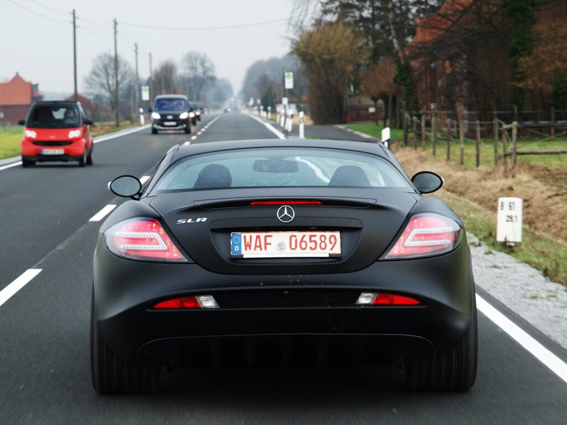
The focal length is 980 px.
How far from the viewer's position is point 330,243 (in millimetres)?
4383

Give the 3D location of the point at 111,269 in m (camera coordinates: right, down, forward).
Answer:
(-0.80, 0.26, 4.52)

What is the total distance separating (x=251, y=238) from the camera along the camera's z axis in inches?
173

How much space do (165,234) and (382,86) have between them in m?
51.3

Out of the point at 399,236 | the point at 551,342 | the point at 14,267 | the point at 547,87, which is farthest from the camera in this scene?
the point at 547,87

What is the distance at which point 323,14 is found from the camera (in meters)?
30.8

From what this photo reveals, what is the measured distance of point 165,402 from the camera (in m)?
4.71

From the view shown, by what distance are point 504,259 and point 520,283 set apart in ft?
3.97

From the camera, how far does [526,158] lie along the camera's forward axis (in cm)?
2231

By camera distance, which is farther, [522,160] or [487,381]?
[522,160]

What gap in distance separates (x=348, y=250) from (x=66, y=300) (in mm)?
3677

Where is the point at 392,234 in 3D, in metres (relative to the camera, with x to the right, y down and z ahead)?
(0.49, 0.10, 4.42)

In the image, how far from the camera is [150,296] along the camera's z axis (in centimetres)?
435

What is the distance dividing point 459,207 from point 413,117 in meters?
17.9

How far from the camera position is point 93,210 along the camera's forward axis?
14383 mm

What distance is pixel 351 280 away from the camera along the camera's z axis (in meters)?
4.31

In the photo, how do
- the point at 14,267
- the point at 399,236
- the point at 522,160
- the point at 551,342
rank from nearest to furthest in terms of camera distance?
the point at 399,236 < the point at 551,342 < the point at 14,267 < the point at 522,160

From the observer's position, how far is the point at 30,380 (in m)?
5.14

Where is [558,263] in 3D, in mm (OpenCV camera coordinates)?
(2555, 471, 9109)

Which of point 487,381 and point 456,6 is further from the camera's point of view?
point 456,6

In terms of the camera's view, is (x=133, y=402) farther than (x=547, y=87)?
No

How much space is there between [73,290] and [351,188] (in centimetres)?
374

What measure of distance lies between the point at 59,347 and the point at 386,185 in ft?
7.30
